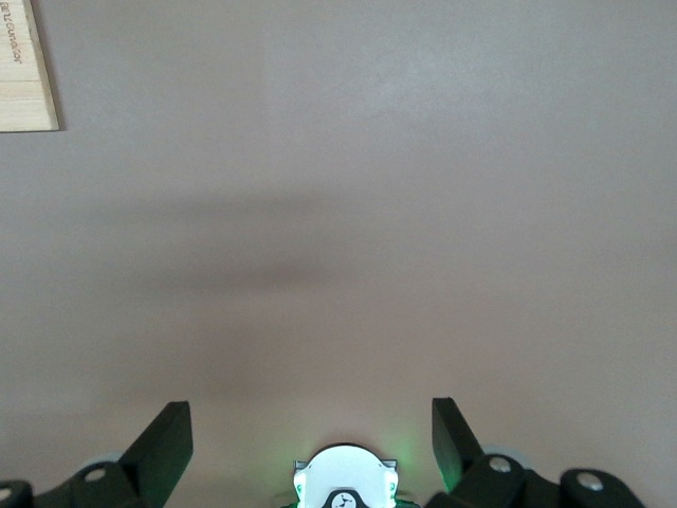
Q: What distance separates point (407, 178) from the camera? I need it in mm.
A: Approximately 591 millimetres.
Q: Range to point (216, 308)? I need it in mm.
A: Approximately 659 millimetres.
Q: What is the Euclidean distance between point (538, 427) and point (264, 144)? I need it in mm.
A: Approximately 658 millimetres.
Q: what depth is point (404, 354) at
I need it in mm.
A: Approximately 675 millimetres.
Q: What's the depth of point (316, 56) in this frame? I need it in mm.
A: Approximately 546 millimetres.
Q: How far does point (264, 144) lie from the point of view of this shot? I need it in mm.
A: Approximately 582 millimetres.
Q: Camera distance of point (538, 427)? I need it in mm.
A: Approximately 710 millimetres.
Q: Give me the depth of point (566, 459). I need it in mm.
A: Approximately 729 millimetres.
